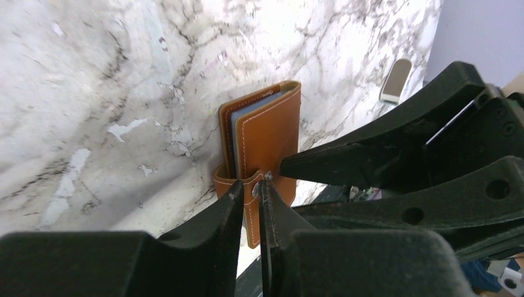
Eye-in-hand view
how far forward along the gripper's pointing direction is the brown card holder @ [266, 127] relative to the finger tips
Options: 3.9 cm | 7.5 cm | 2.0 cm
3.9 cm

